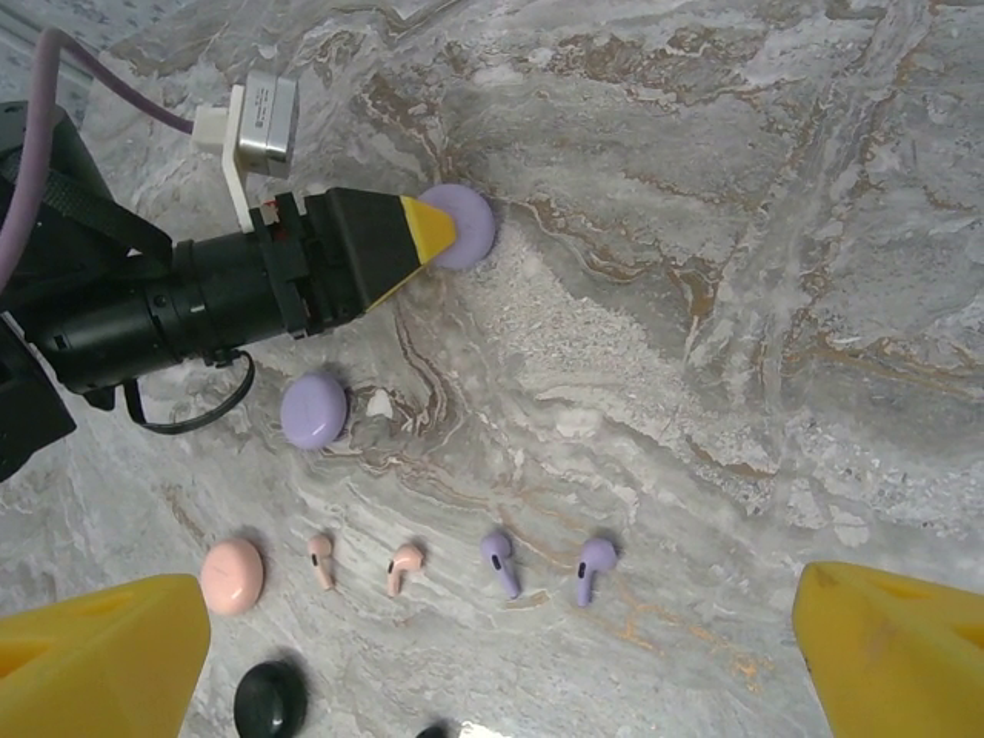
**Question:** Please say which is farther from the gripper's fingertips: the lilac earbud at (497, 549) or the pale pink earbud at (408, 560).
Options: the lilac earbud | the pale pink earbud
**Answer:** the pale pink earbud

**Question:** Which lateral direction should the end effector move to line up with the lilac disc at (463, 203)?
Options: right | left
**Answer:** left

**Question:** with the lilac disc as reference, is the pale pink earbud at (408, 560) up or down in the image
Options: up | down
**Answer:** down

